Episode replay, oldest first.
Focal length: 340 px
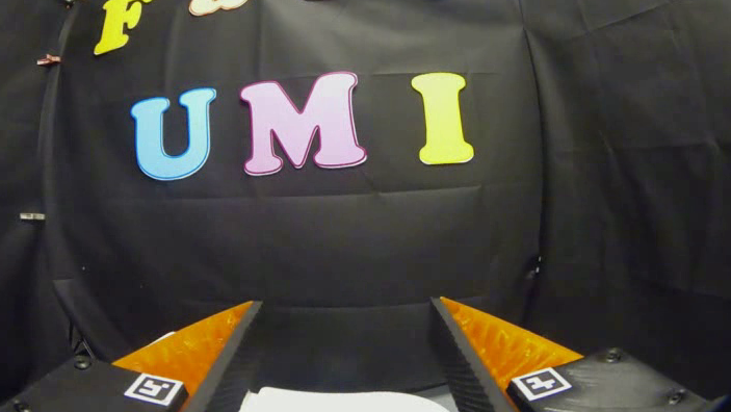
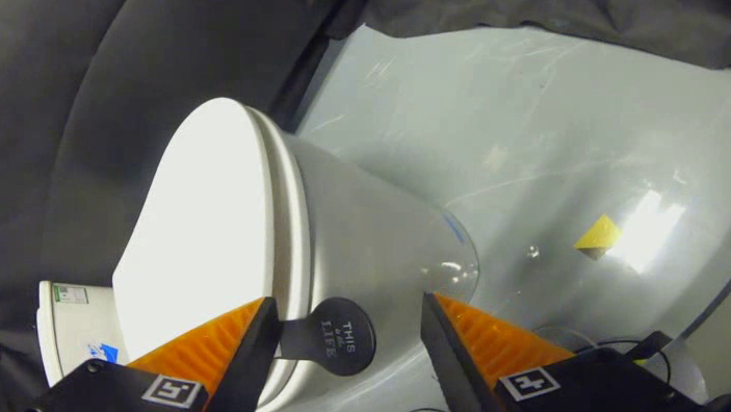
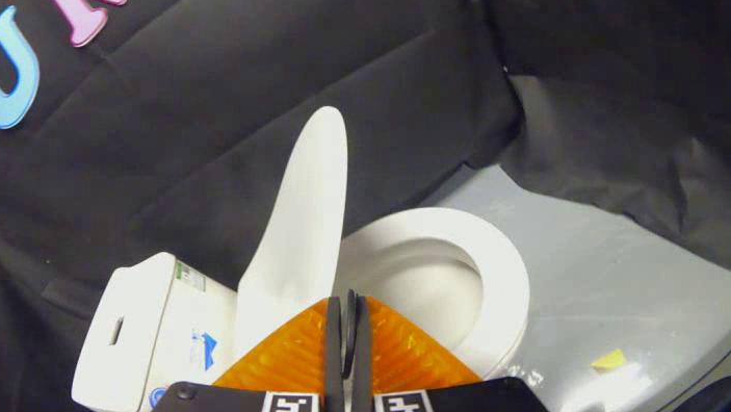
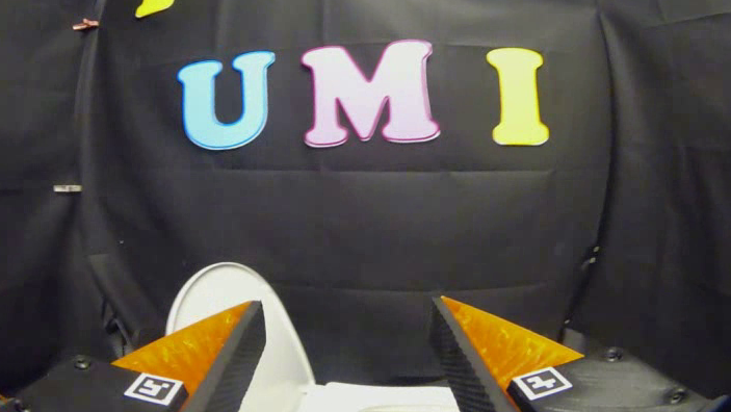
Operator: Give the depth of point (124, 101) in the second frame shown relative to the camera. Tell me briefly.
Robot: 21.0 inches.
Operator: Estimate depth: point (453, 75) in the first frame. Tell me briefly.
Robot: 37.1 inches from the camera.
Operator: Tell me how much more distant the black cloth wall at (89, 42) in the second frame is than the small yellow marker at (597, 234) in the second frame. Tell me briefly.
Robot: 3.3 inches.
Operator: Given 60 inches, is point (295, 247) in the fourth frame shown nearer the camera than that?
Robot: yes
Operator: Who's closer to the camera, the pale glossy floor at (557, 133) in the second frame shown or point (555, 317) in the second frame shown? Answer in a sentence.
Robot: That would be point (555, 317) in the second frame shown.
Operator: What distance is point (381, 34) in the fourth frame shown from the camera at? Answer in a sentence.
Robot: It's 33.3 inches away.
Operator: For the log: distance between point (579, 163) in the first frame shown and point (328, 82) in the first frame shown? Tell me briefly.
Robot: About 31.2 inches apart.
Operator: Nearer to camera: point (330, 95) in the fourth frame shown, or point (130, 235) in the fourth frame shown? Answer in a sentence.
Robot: Point (330, 95) in the fourth frame shown is the nearer one.
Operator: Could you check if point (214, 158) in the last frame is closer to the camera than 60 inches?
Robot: yes
